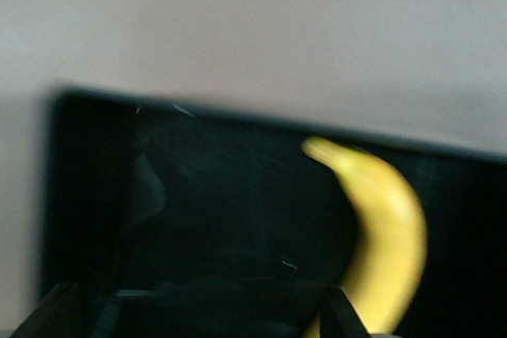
| gripper advance to level with the banana at (383, 277) (cm) | 12 |
| the banana at (383, 277) L/R | right |
